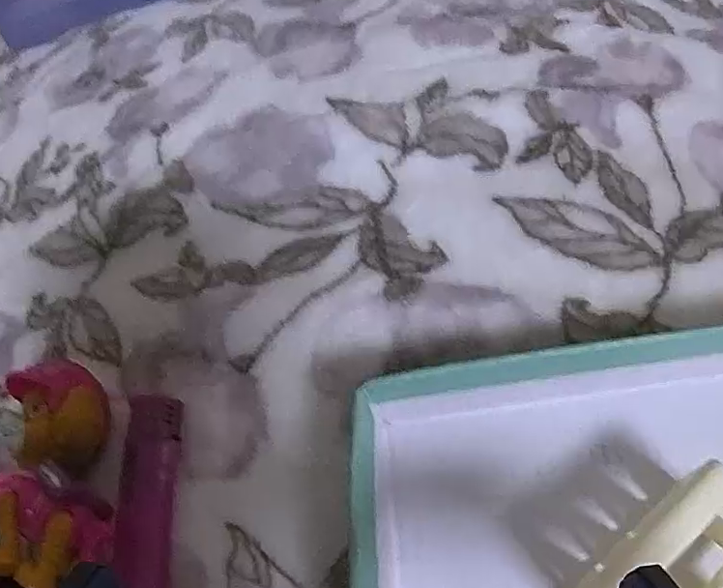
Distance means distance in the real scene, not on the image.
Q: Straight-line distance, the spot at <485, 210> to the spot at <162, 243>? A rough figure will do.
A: 126 mm
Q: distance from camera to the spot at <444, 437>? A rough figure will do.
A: 172 mm
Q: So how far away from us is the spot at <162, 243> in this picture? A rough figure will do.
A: 231 mm
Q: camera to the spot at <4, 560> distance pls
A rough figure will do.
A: 143 mm
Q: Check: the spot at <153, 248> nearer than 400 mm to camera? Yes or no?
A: yes
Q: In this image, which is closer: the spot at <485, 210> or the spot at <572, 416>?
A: the spot at <572, 416>
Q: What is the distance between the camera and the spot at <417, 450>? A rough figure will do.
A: 172 mm
